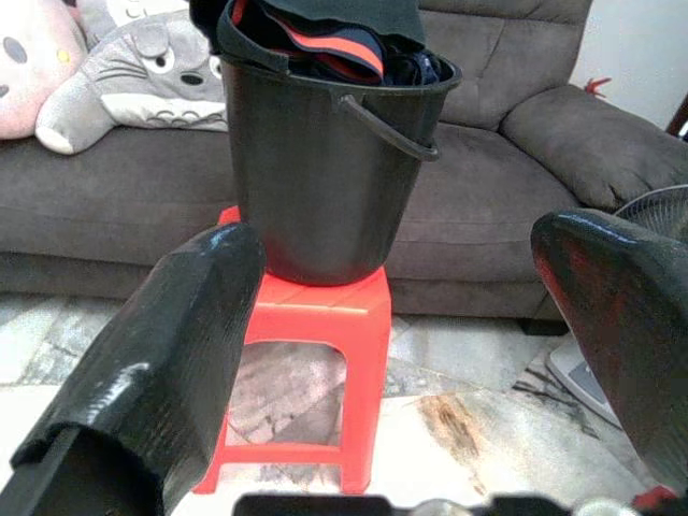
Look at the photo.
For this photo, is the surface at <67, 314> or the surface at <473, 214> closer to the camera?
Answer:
surface at <473, 214>
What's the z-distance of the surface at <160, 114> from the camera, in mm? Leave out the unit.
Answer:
892
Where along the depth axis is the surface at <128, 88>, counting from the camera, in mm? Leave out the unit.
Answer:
852
